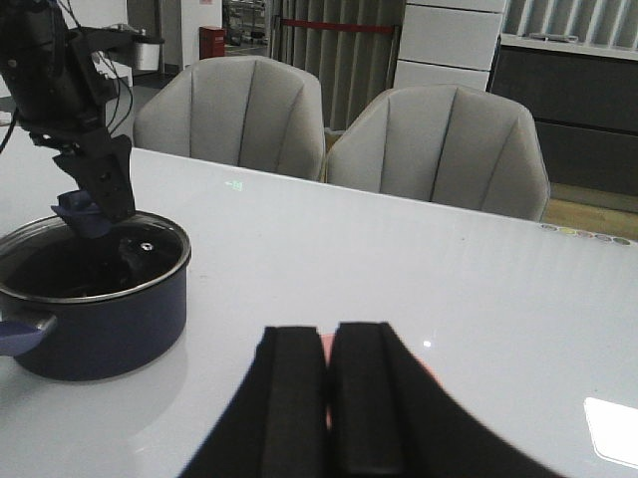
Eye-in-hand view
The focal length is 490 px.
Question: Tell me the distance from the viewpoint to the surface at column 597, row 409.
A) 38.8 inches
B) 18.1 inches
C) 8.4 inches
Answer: B

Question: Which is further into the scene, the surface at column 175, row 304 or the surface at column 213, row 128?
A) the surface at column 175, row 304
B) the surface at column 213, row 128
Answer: B

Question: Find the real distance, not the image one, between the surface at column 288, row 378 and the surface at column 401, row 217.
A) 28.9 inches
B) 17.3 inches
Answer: A

